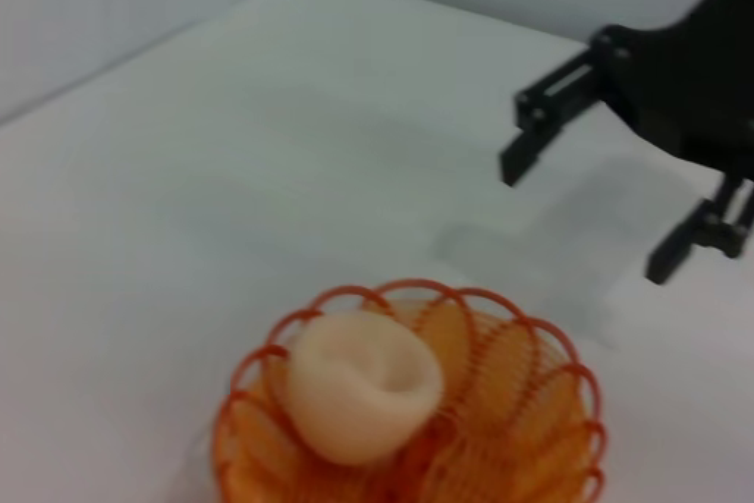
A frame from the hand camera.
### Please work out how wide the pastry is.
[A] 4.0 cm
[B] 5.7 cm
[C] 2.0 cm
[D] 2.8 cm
B

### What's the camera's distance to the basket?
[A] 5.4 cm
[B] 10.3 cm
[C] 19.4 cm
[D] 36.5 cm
D

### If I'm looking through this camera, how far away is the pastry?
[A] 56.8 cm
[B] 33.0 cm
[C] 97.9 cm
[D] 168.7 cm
B

